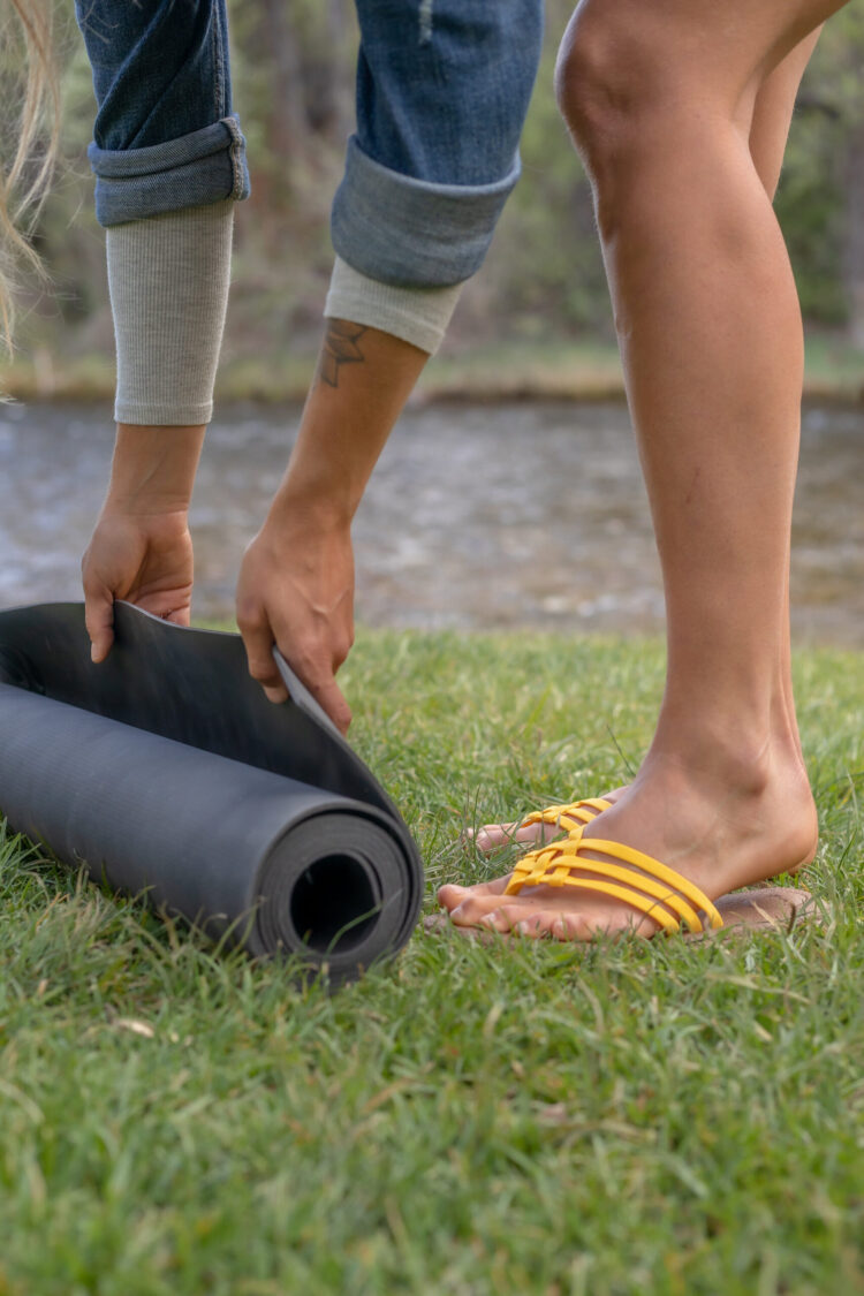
### What's the real length of the yellow flip flop at pixel (645,889), longest dimension?
24 cm

### What's the depth to the yellow flip flop at pixel (645,889)?
118 cm

